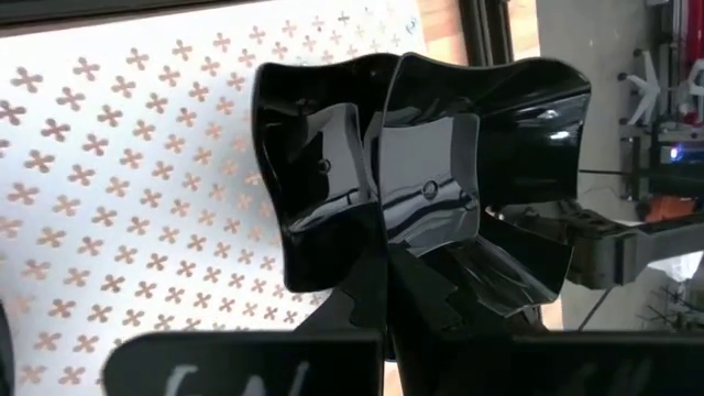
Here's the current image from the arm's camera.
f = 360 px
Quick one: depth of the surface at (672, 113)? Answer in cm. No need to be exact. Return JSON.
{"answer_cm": 294}

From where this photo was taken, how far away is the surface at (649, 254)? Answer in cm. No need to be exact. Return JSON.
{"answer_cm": 42}

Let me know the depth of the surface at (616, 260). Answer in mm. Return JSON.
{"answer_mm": 410}

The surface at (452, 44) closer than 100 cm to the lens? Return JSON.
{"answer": true}

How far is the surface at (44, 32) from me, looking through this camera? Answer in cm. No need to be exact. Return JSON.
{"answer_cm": 11}

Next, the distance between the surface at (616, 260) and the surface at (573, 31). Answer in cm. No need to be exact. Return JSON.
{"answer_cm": 260}

